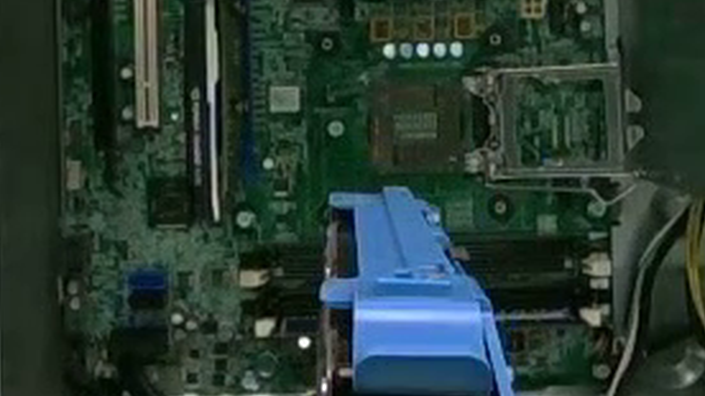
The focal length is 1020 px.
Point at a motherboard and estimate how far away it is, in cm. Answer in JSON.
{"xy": [277, 44], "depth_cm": 45.4}
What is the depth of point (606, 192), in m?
0.453
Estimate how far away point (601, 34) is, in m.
0.451
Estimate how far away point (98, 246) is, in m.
0.449
